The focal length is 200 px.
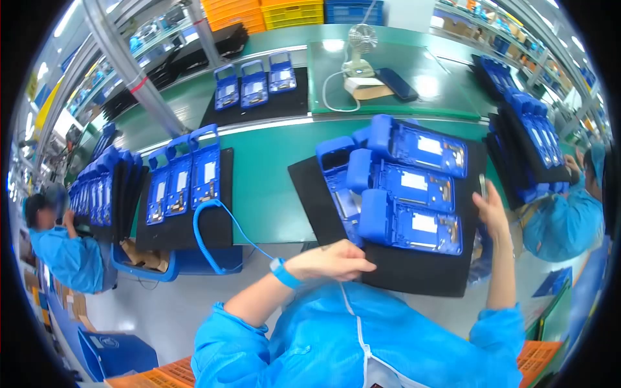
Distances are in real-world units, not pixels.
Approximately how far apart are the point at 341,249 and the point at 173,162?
0.501 m

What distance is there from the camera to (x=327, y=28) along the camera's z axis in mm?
1454

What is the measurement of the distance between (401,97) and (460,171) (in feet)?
0.934

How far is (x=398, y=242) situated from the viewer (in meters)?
0.297

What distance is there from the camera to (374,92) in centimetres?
51.5

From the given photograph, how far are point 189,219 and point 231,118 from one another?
0.311 meters

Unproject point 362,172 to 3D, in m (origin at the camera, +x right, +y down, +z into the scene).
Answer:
(0.080, -0.030, 0.325)

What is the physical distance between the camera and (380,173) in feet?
1.189

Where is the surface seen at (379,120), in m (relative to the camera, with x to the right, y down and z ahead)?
(0.119, -0.131, 0.340)

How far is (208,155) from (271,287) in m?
0.366

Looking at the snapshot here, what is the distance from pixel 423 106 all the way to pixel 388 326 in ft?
1.891

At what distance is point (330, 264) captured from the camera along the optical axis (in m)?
0.262

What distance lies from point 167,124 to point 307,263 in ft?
1.762

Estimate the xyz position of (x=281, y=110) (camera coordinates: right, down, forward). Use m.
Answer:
(-0.092, -0.225, 0.521)

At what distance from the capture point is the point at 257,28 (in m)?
1.153

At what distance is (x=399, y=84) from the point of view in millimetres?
500

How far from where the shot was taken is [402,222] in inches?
12.59

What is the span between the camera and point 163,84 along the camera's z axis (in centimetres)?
75.0
